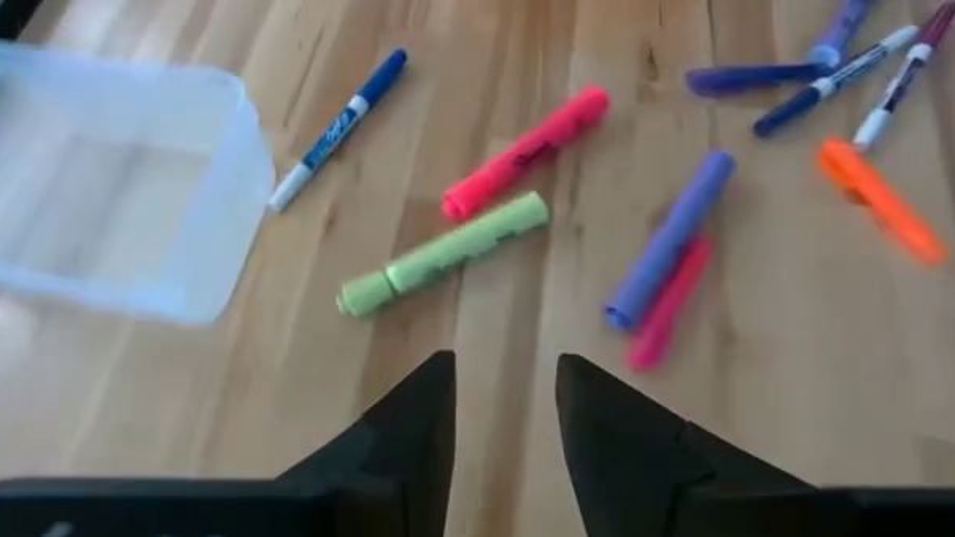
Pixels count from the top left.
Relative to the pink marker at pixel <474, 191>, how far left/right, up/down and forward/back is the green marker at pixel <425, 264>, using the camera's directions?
left 0.026 m; down 0.042 m; back 0.016 m
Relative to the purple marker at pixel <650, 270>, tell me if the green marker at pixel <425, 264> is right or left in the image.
left
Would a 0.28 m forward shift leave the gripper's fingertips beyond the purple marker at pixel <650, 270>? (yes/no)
yes
